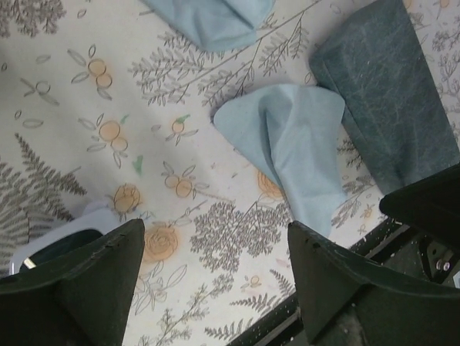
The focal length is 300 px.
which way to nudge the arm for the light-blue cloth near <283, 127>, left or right right
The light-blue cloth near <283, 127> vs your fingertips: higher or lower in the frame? higher
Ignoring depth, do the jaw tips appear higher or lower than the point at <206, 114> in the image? lower
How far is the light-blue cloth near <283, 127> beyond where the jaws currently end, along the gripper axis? around 83 mm
